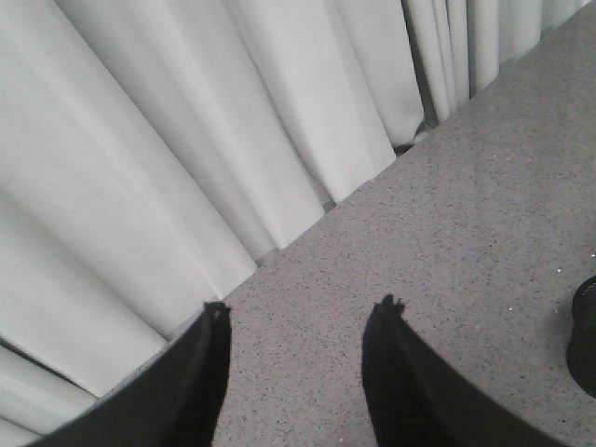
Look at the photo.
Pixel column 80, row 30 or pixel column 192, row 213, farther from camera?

pixel column 192, row 213

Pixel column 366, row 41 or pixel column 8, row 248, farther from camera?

pixel column 366, row 41

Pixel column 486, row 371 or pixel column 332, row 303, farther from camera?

pixel column 332, row 303

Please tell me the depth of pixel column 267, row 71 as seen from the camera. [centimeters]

54.2

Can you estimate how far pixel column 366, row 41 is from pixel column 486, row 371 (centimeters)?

42.3

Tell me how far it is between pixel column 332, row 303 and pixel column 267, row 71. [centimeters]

29.7

